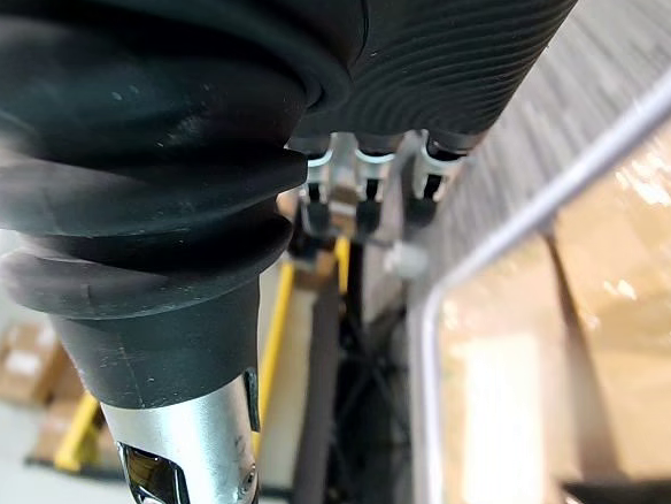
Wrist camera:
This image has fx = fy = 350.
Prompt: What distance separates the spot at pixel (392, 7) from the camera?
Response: 64 mm.

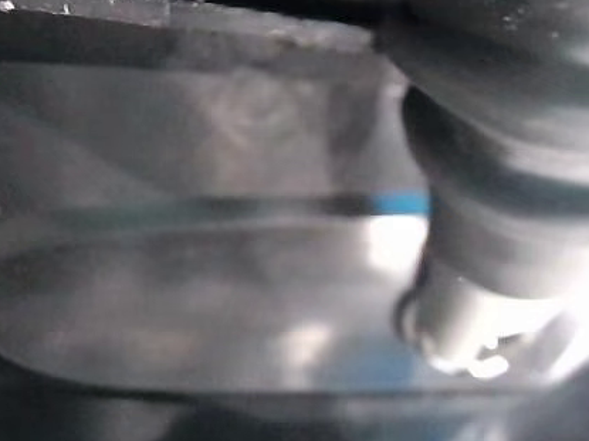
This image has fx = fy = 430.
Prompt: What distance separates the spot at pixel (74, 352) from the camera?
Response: 92 mm.

